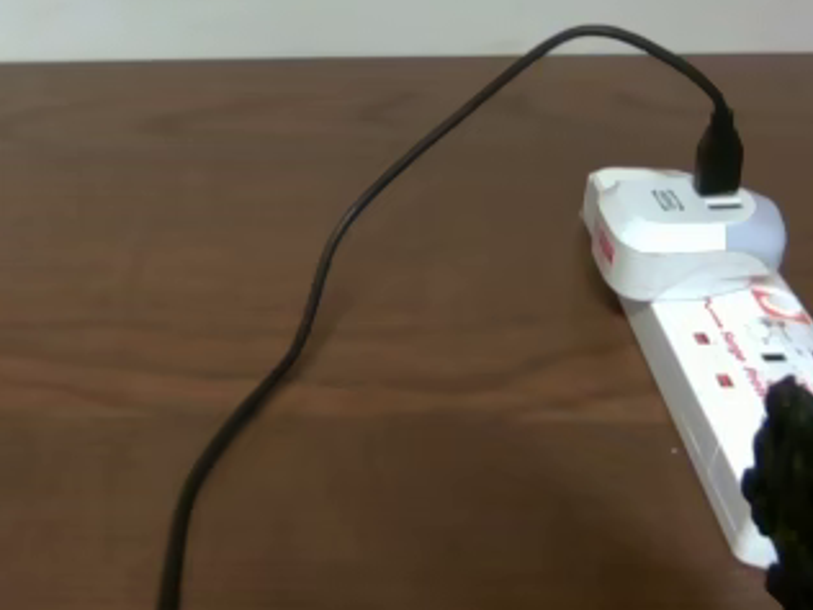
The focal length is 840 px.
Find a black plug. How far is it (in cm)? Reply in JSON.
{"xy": [719, 155], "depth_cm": 32.8}
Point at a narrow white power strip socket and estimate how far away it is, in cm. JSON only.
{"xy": [685, 250], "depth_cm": 32.2}
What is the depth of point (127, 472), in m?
0.302
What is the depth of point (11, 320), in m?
0.377
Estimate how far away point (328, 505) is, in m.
0.288
